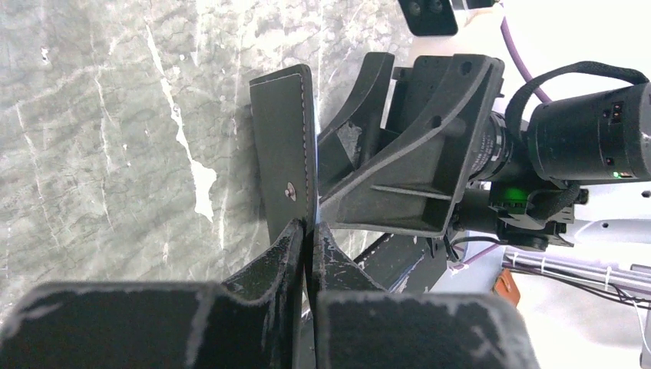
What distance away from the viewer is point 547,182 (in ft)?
0.868

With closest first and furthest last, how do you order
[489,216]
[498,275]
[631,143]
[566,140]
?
[631,143], [566,140], [489,216], [498,275]

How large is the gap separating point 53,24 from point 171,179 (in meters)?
0.088

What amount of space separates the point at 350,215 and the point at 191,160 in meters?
0.102

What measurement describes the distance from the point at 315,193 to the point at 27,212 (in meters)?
0.130

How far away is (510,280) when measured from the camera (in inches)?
28.73

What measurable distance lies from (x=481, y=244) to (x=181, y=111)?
1.832 ft

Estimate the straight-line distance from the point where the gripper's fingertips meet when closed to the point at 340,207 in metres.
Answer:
0.025

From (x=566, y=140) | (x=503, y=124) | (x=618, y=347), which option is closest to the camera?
(x=566, y=140)

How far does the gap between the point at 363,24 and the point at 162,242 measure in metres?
0.260

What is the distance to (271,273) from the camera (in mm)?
87

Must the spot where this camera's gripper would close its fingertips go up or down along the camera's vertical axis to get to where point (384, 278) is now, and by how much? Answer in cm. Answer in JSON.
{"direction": "down", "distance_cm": 8.6}

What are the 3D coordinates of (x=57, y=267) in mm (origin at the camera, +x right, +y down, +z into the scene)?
(-126, 38, 155)

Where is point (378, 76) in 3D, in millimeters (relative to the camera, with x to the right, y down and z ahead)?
(36, -73, 221)

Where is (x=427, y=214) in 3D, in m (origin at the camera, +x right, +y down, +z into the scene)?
(0.061, 0.017, 0.197)

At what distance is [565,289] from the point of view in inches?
36.64

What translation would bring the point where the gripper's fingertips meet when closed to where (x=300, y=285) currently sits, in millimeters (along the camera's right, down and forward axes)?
(-2, 14, -44)

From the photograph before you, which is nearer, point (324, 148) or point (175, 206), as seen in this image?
point (175, 206)

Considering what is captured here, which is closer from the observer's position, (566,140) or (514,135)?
(566,140)

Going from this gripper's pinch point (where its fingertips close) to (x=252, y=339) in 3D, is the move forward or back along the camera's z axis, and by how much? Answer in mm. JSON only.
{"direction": "back", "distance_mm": 99}

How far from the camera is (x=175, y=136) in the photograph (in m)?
0.191

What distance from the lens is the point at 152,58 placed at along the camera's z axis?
7.06 inches

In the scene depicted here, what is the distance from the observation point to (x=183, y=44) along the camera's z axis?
19.1cm

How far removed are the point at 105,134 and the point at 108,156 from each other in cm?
1.1

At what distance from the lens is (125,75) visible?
0.170m

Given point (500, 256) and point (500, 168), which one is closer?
point (500, 168)

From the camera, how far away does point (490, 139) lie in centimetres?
22.0
